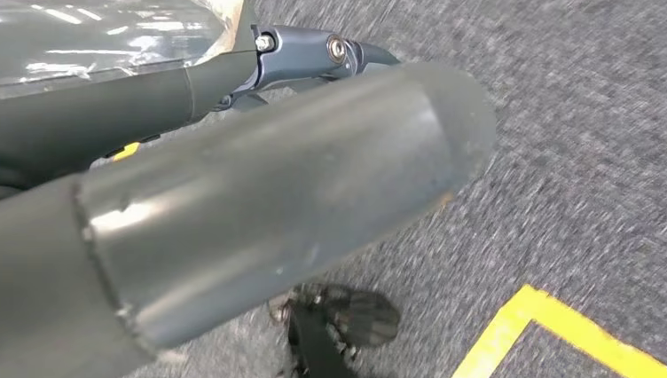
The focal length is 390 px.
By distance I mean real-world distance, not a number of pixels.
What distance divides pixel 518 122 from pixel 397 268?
0.466 ft

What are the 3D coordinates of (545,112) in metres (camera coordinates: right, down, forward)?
(0.153, -0.056, 0.282)

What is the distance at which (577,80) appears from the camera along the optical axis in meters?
0.278

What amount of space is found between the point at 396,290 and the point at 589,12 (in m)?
0.245

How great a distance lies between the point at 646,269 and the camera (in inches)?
10.64

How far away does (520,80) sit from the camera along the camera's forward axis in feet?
0.937

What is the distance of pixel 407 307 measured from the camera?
0.305 m

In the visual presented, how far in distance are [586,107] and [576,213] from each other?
0.075 metres

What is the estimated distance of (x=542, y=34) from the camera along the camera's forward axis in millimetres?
282

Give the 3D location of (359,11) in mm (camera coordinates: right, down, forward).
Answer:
(21, -143, 310)

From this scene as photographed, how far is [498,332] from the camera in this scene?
290 mm

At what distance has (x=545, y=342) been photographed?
11.19 inches

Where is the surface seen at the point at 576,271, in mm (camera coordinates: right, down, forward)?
(173, 59, 279)

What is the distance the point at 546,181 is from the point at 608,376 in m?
0.143

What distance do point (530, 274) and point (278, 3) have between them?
29.6 cm

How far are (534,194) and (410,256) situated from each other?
0.332ft

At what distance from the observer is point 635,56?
0.270 meters

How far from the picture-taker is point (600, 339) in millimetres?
277
